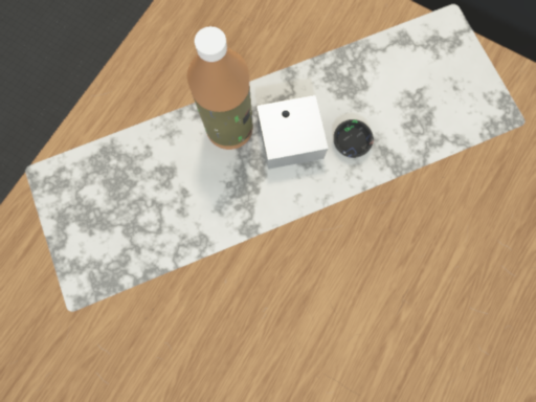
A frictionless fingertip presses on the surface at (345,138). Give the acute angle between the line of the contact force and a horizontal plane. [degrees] 90
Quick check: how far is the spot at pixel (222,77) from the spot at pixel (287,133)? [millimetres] 154
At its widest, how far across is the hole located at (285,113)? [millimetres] 13
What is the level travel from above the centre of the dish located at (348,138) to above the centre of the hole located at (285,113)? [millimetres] 100
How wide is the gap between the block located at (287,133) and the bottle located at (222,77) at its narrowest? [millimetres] 8
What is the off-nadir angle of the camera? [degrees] 13
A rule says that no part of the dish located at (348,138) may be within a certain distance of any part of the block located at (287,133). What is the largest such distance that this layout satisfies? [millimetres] 16
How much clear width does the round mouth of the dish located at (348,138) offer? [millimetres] 49
